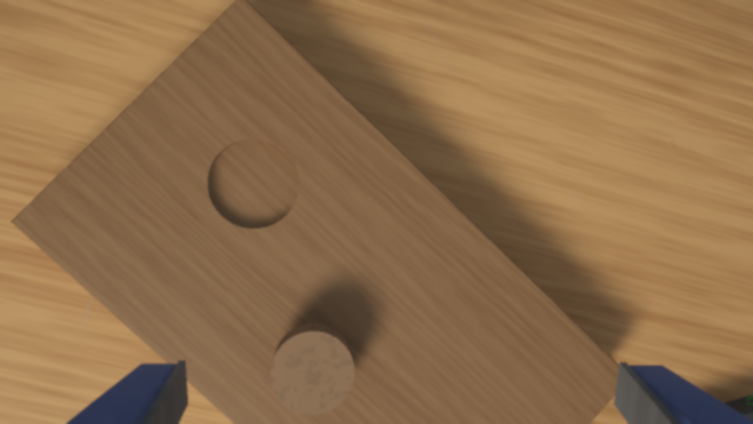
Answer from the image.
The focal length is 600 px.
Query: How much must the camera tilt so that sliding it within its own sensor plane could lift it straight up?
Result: 84 deg
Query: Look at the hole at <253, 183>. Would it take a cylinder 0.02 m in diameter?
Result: Yes
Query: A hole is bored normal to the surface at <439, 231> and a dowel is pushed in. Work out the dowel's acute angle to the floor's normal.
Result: 0 deg
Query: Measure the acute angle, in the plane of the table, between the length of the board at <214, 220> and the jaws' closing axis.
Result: 43 deg
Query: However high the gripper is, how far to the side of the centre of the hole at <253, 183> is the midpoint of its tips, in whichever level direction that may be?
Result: 0.06 m
